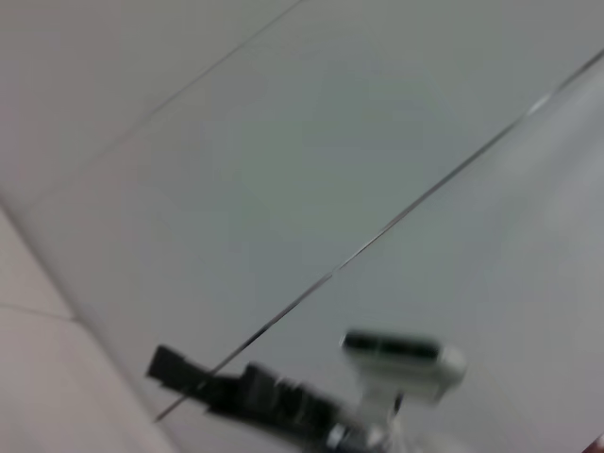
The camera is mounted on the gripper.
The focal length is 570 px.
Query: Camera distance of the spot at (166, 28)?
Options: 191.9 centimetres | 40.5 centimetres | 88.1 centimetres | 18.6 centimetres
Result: 88.1 centimetres
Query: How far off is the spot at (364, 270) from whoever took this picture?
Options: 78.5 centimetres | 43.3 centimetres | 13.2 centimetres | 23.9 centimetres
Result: 78.5 centimetres
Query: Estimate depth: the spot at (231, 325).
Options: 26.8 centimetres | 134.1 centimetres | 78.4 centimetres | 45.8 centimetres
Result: 78.4 centimetres
